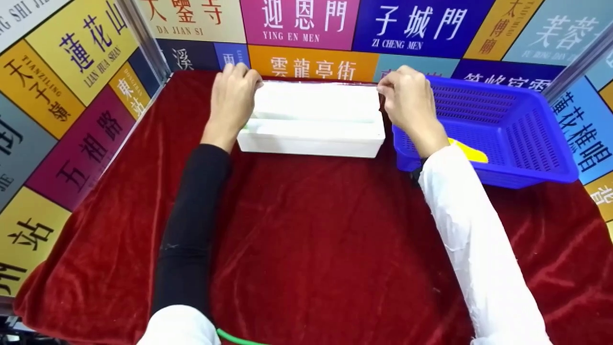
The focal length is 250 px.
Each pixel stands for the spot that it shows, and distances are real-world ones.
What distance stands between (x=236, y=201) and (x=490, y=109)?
67.4 cm

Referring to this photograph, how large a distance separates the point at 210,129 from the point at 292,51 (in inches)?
17.61

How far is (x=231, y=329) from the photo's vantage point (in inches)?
16.67

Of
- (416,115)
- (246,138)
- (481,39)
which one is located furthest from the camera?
(481,39)

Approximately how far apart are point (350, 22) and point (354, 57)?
0.327 ft

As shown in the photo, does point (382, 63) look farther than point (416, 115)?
Yes

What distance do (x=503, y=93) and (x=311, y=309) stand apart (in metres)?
0.674

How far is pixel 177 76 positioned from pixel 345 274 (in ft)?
2.457

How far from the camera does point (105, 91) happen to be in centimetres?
64.1

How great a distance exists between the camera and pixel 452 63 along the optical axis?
2.357 ft

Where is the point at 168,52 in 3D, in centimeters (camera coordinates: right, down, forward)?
(-40.7, -38.4, 78.0)

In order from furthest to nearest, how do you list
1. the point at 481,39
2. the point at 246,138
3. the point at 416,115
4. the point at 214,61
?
1. the point at 214,61
2. the point at 481,39
3. the point at 246,138
4. the point at 416,115

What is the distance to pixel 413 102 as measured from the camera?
41.4cm

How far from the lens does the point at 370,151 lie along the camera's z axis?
592mm

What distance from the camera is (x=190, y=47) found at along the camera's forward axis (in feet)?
2.508

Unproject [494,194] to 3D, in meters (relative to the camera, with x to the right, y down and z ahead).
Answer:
(0.438, 0.040, 0.570)

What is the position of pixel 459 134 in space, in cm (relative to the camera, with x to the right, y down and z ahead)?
(41.4, -10.8, 65.8)

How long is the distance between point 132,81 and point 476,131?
0.957 meters

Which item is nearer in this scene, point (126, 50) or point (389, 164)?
point (389, 164)

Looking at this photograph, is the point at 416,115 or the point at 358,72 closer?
the point at 416,115

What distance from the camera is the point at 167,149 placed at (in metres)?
0.632

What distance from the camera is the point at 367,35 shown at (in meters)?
0.679

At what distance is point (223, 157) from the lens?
42.6 centimetres
